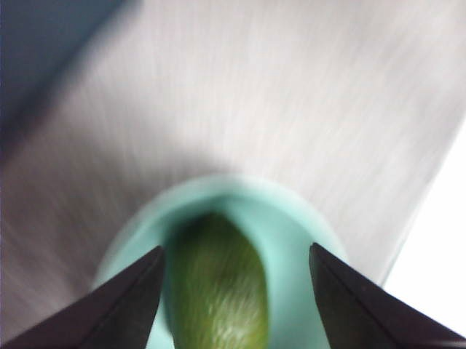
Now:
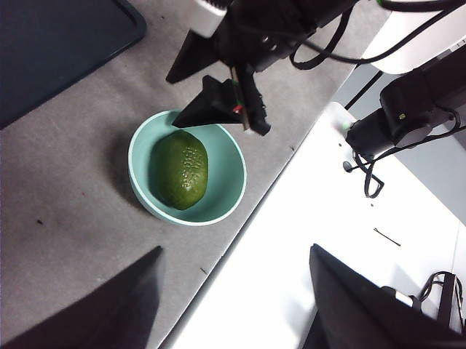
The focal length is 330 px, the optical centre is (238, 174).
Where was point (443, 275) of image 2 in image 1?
out of view
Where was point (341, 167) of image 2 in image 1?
out of view
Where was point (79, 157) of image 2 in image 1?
[37, 279]
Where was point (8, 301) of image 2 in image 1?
out of view
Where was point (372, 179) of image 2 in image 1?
out of view
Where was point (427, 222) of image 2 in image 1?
out of view
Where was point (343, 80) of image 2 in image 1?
out of view
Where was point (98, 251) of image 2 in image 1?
out of view
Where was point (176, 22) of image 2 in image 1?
out of view
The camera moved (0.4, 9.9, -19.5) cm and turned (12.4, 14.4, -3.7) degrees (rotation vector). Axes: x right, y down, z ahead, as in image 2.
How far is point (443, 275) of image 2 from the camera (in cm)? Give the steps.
Match in image 1: out of view, so can't triangulate
Depth by eye: about 54.4 cm
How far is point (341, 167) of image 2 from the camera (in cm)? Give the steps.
Match in image 1: out of view, so can't triangulate
Depth by eye: about 51.9 cm
